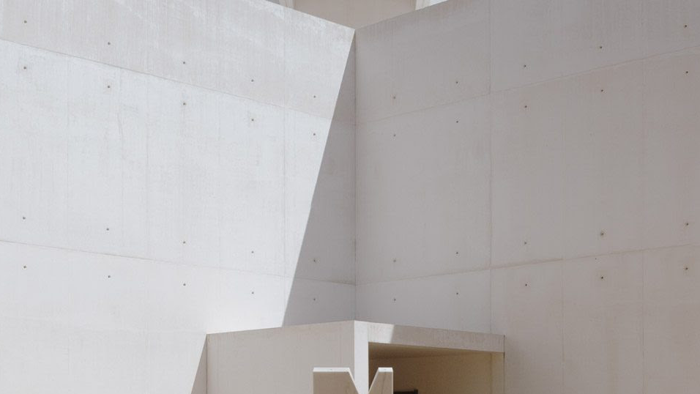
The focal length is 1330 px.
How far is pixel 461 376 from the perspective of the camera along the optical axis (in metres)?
16.8

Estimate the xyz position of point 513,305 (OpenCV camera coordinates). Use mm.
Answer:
(2011, 1325, 16368)

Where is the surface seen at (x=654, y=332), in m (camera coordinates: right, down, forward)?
(3.39, 1.50, 14.86)

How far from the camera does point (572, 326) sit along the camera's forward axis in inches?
616

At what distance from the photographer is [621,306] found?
49.9ft

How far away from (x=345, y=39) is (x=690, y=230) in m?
6.17

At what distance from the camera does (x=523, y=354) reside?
16129 mm

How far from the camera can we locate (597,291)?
15.5 meters

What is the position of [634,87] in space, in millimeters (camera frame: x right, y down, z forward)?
(3318, -1277, 15492)

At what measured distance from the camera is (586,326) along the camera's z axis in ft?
50.9

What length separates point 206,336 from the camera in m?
16.4

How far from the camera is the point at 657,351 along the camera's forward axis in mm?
14800

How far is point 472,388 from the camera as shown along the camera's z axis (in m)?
16.6
